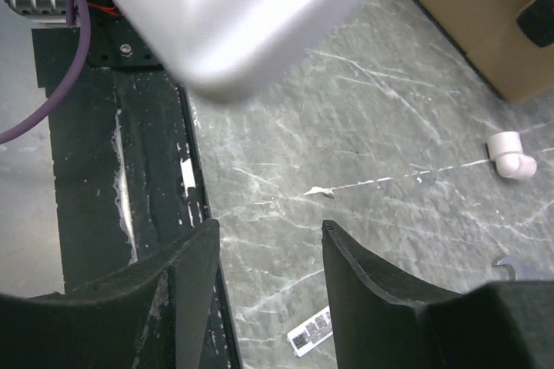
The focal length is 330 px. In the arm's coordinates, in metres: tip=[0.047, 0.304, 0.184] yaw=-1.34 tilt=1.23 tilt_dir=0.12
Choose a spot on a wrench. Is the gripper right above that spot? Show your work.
Wrench: pixel (512, 265)
Where the gripper would land: (223, 265)
Offset right in the picture ≈ 0.348 m
Offset up in the picture ≈ 0.009 m
Picture right, in the arm's axes = (cos(yaw), sin(yaw)) = (cos(-1.34), sin(-1.34)) = (0.229, -0.973)
Picture up, in the arm's axes = (-sin(yaw), cos(yaw)) = (0.973, 0.229)
Move = offset right × picture right + offset up × picture up = 0.348 × (0.229, -0.973) + 0.009 × (0.973, 0.229) = (0.088, -0.337) m
Target = tip + move = (0.047, 0.304) + (0.088, -0.337) = (0.135, -0.033) m
Length of the move = √(0.088² + (-0.337)²) = 0.348 m
Lined up (within 0.02 m)? 0.348 ≥ 0.02, so no
